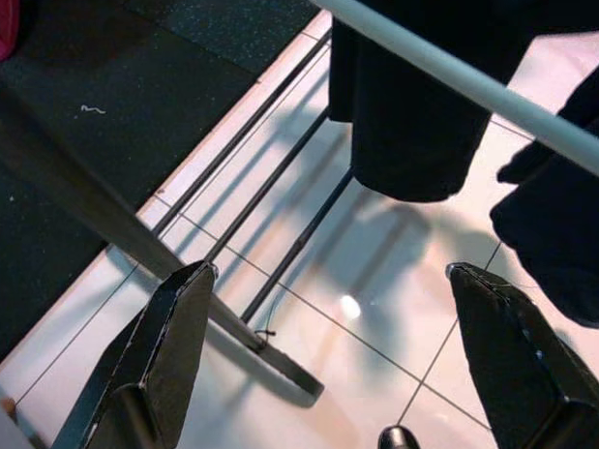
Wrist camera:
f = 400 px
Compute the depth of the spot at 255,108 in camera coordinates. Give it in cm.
The spot at 255,108 sits about 91.9 centimeters away.
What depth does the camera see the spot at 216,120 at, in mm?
The camera is 920 millimeters from the spot at 216,120.
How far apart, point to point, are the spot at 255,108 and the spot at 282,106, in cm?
Looks like 6.2 centimeters.
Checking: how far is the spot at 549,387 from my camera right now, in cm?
It's roughly 6.7 centimeters from the lens.
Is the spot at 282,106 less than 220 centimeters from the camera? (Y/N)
Y
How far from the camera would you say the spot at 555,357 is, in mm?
About 70 millimeters.
